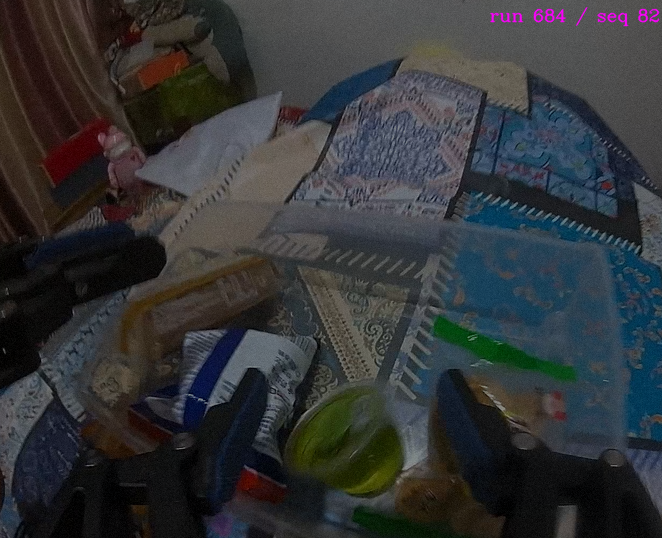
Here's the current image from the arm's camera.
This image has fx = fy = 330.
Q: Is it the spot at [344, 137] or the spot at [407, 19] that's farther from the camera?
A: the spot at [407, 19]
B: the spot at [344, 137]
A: A
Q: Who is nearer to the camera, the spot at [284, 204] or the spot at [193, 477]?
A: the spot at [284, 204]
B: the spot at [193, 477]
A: B
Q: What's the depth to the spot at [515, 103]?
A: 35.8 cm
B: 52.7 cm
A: A
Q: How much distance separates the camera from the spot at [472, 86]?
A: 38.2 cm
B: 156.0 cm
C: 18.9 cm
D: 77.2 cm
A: A
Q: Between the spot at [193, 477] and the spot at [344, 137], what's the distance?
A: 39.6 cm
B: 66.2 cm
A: A
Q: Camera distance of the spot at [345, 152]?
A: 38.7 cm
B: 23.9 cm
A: A
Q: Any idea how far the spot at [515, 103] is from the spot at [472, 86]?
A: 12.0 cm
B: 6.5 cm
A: B
